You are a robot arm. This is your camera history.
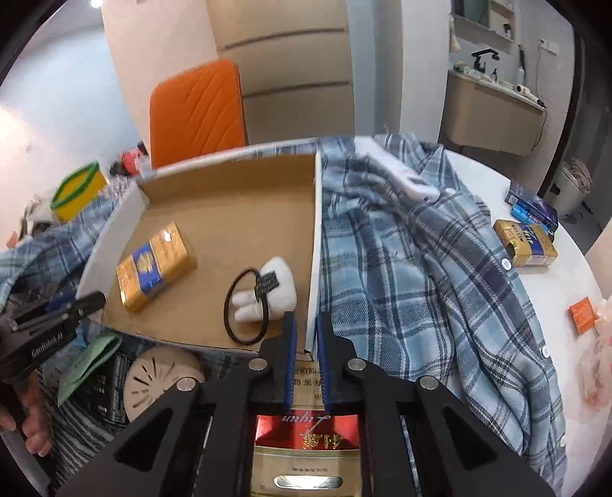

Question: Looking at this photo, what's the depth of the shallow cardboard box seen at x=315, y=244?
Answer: About 160 mm

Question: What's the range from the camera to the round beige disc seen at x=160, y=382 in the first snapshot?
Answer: About 129 mm

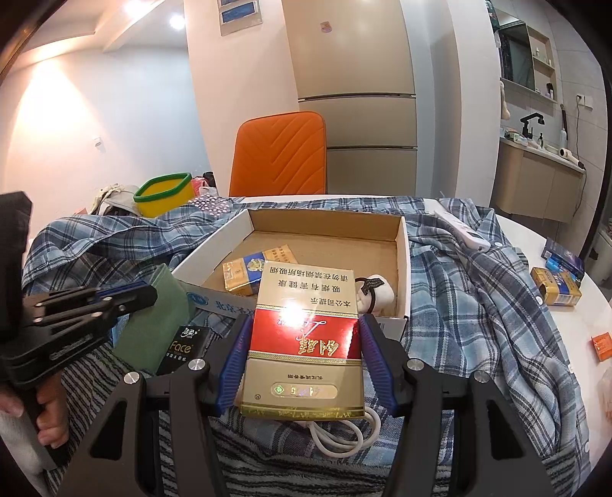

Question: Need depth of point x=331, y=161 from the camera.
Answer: About 1020 mm

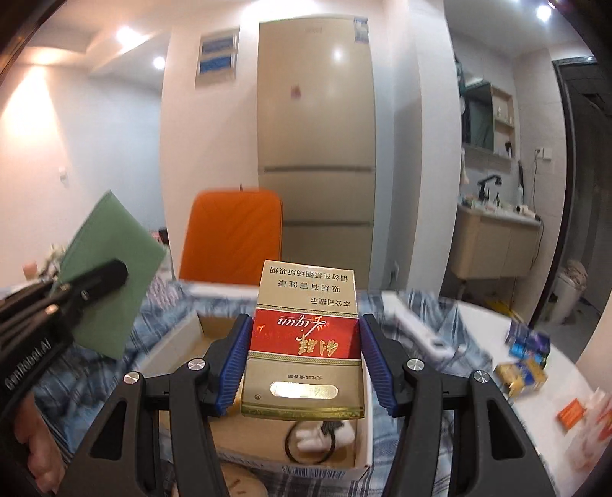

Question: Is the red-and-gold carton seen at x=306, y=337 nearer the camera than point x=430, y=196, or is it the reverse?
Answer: The red-and-gold carton seen at x=306, y=337

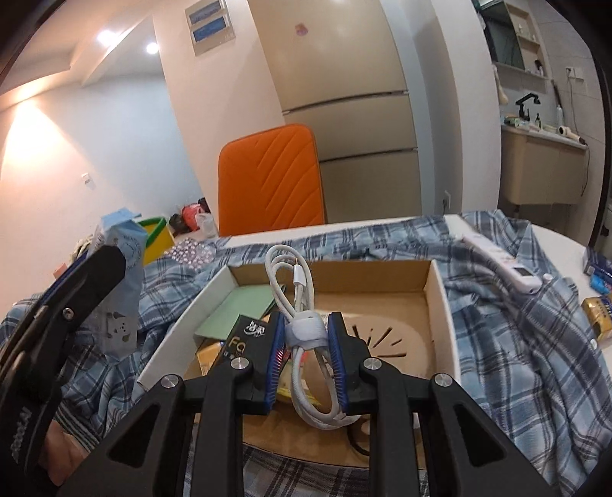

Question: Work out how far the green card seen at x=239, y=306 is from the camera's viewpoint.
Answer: About 244 mm

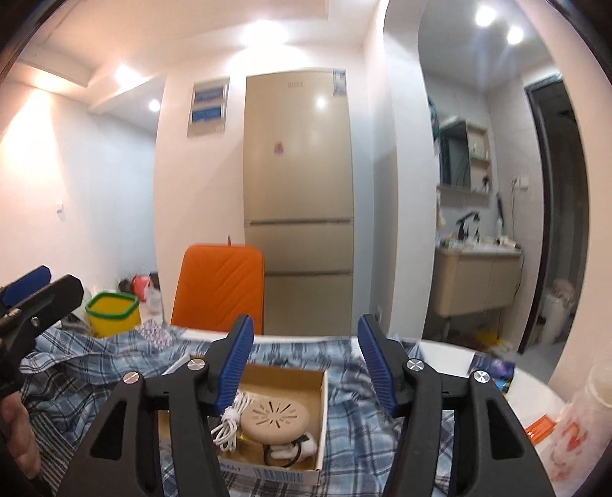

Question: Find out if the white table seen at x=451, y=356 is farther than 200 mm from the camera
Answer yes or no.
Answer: Yes

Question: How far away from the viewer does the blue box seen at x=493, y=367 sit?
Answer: About 288 mm

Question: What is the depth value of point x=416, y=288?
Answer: About 1202 mm

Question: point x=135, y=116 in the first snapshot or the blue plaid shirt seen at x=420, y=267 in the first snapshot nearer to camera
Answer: The blue plaid shirt seen at x=420, y=267 in the first snapshot

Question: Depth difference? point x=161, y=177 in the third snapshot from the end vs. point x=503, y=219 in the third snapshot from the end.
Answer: About 480 mm

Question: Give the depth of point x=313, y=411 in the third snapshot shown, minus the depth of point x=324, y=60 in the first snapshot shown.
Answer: -578 mm

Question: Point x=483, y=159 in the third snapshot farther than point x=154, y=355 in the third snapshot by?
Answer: About 1045 mm

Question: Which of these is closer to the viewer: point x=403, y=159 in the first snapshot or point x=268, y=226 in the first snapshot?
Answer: Point x=268, y=226 in the first snapshot

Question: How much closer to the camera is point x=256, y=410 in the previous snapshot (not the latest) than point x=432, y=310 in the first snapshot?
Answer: 98 mm

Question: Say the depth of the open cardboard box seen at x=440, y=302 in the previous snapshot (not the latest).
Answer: About 164 mm

